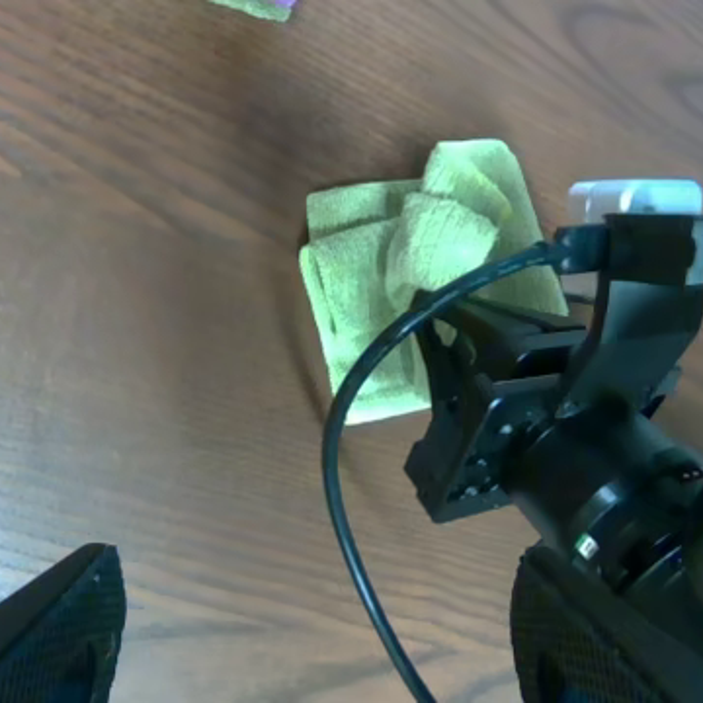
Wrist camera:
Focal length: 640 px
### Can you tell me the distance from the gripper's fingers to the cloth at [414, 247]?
22.7 cm

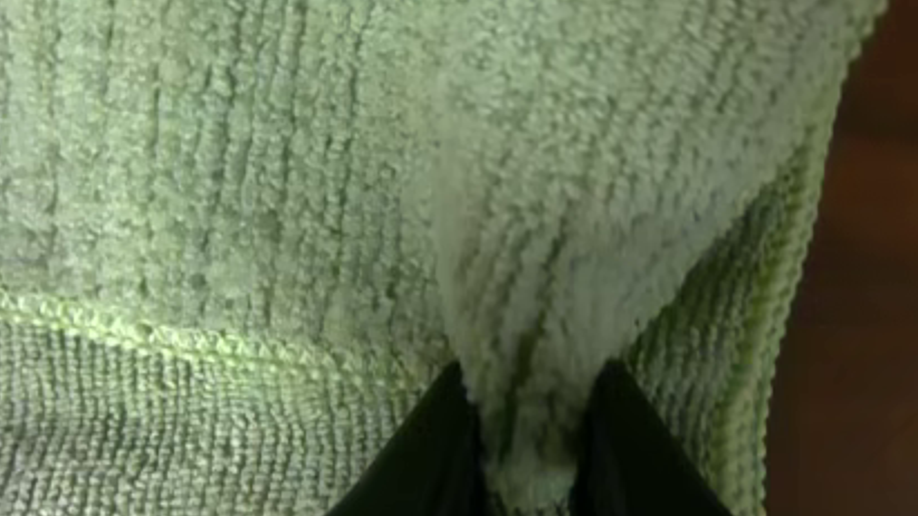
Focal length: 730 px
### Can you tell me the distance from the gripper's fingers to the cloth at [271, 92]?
5.7 cm

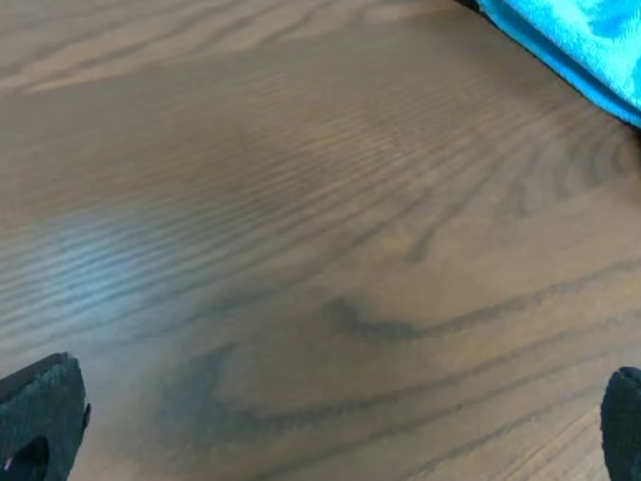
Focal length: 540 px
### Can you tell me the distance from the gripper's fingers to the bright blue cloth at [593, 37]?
35.4 cm

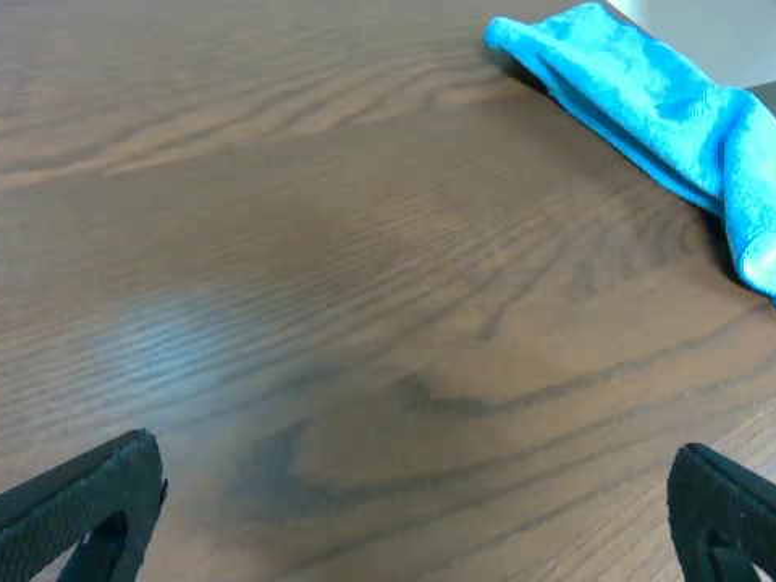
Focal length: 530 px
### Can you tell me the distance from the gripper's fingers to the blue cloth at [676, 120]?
36.9 cm

